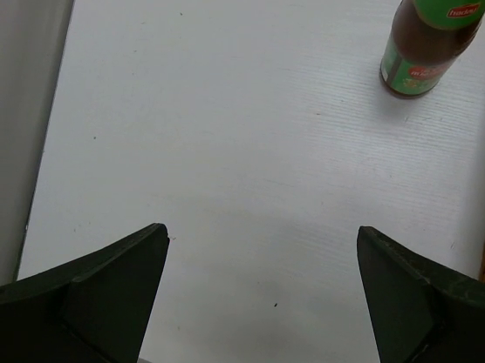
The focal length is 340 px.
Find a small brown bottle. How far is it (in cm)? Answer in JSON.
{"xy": [437, 21], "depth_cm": 18.7}
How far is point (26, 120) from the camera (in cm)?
41.2
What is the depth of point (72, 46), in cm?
38.9
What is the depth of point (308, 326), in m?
0.332
